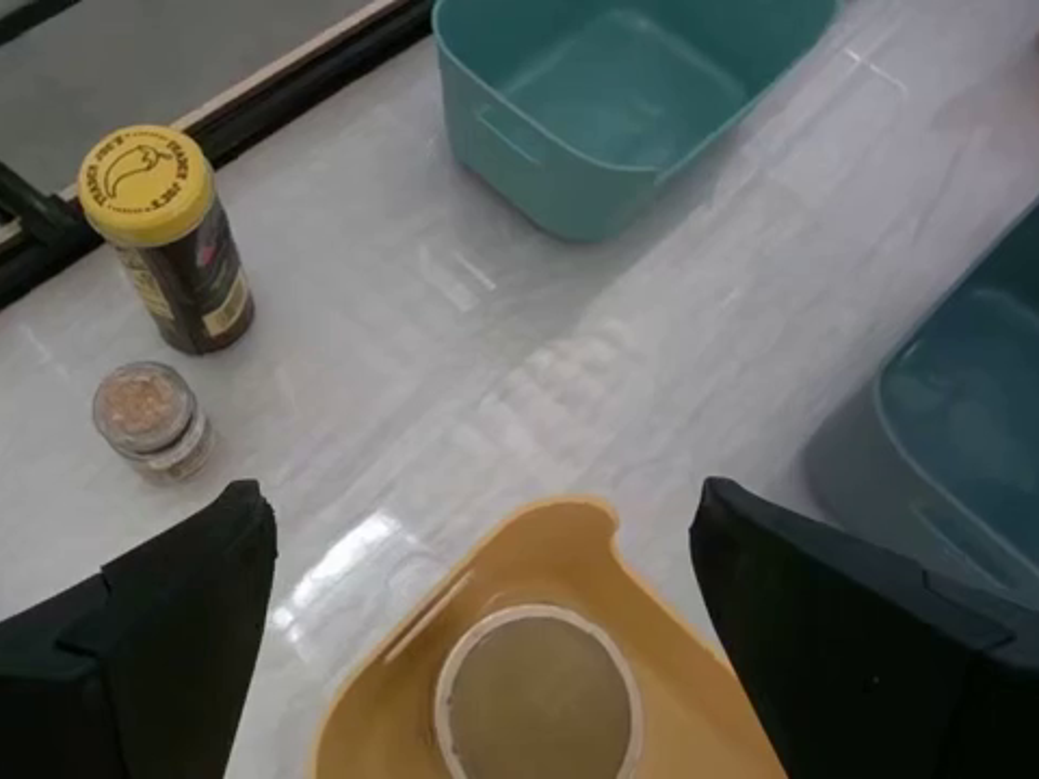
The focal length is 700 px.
[request] Judging by the image, how wide do you think the yellow-lidded jar at (167, 241) is, in metres?
[reply] 0.045 metres.
[request] Please report the distance between the lens and the small brown-topped jar at (146, 414). [metres]
[reply] 0.285 metres.
[request] Find which of the yellow-lidded jar at (167, 241) and the wide tan-topped jar at (537, 693) lies farther from the camera.
[reply] The yellow-lidded jar.
